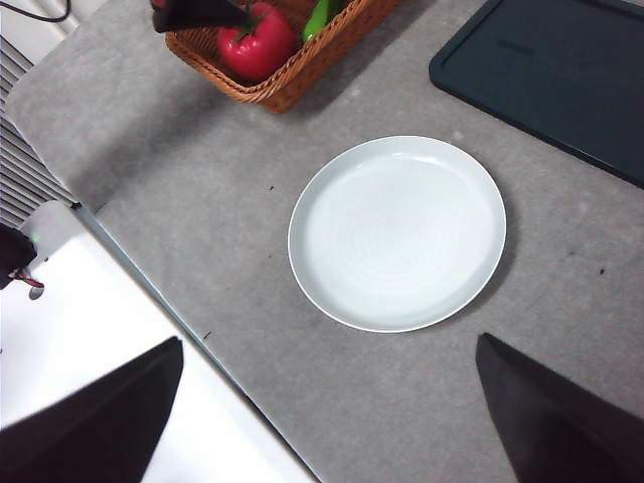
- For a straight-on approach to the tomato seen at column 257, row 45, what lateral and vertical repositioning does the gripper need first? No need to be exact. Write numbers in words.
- seventy-six millimetres left, ninety millimetres up
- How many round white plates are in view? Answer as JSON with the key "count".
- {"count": 1}
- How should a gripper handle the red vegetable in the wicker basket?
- Grip it gently to avoid bruising.
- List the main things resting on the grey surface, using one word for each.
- Plate, basket, tray
